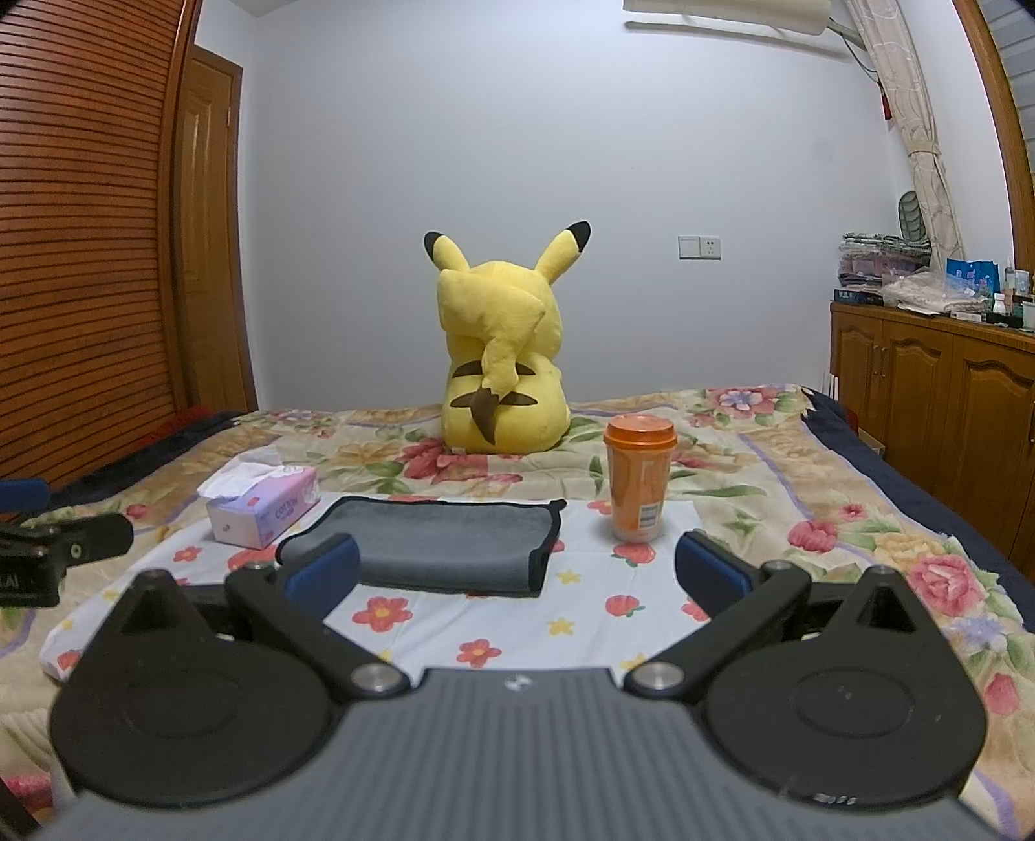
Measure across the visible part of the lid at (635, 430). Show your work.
Real size ≈ 7.5 cm
Opposite edges: (606, 430), (675, 431)
Apparent size = √((675 − 606)² + (431 − 430)²) = 69 px
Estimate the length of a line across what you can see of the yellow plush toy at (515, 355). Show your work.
Real size ≈ 35.9 cm
Opposite edges: (509, 263), (522, 453)
Apparent size = √((522 − 509)² + (453 − 263)²) = 190 px
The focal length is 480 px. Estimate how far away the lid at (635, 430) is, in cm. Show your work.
Distance = focal length × real size / apparent size = 480 × 7.5 / 69 = 52.2 cm
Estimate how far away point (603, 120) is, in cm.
159.1
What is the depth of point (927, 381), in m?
1.061
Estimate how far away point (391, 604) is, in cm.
43.4
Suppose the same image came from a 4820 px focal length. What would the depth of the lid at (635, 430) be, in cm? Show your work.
Distance = focal length × real size / apparent size = 4820 × 7.5 / 69 = 523.9 cm
